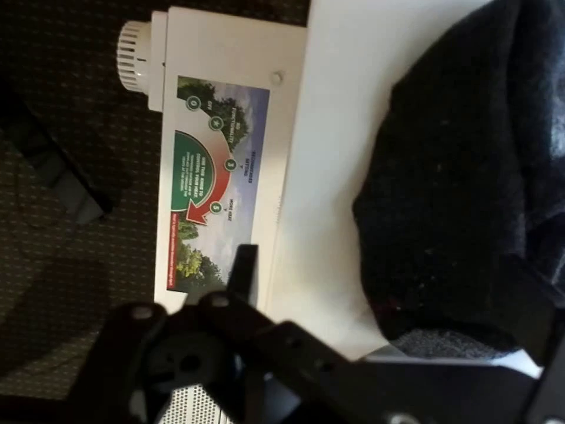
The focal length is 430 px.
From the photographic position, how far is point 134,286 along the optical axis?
1.155 m

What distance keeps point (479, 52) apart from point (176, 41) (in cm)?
26.1

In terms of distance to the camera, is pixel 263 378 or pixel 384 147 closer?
pixel 263 378

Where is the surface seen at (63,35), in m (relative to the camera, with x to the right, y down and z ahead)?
(-0.465, -0.377, 0.942)

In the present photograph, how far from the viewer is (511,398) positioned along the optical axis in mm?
83

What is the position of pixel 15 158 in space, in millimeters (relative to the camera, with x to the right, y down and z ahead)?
(-628, -127, 1046)

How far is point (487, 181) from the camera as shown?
16.6 cm

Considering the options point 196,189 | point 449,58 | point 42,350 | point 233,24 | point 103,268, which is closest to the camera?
point 449,58

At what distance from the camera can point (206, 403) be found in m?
0.490

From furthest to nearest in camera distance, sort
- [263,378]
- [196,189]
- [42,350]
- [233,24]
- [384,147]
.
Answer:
[42,350]
[196,189]
[233,24]
[384,147]
[263,378]

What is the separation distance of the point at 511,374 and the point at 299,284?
0.134m

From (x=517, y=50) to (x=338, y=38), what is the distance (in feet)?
0.221

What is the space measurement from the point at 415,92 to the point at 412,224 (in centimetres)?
5.6

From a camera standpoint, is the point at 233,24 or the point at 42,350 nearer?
the point at 233,24

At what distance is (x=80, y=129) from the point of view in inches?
39.77

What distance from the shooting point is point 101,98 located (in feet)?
3.227

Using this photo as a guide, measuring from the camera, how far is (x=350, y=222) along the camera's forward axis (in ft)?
0.666

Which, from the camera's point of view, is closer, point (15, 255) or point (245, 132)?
point (245, 132)

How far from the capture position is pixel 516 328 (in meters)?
0.140

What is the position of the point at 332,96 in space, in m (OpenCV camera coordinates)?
(0.022, -0.050, 0.184)

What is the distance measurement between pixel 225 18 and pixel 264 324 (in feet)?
1.003

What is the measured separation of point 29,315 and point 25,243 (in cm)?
22.0

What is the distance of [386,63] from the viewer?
6.99 inches
